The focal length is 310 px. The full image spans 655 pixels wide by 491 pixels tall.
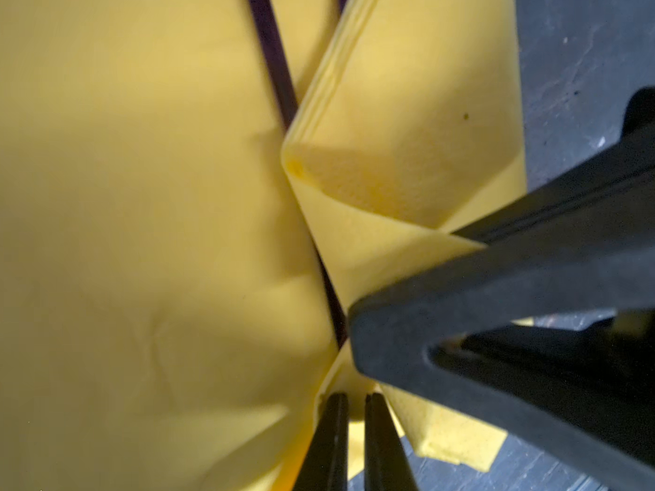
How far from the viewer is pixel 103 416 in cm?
7.5

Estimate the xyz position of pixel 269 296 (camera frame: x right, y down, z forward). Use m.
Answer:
(-0.014, 0.012, 0.082)

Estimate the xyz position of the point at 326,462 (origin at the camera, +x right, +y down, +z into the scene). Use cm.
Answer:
(0.0, 4.4, 7.1)

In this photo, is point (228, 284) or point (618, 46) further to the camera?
point (618, 46)

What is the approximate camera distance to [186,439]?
0.084 metres

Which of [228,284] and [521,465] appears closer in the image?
[228,284]

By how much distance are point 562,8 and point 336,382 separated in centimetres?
13.2

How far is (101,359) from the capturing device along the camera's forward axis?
0.071 m

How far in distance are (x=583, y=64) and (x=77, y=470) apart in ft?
0.603

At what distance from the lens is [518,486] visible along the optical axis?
0.557 feet

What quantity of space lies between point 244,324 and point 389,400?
0.139ft

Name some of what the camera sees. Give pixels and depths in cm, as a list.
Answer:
- paper napkin (94,253): 6.5 cm

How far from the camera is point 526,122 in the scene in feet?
0.329

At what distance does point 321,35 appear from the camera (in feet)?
0.224

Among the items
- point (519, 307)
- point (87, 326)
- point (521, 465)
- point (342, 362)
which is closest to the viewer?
point (519, 307)

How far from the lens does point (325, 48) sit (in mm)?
69

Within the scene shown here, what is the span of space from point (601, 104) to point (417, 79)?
94 millimetres

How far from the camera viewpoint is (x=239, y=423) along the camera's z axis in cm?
8.9
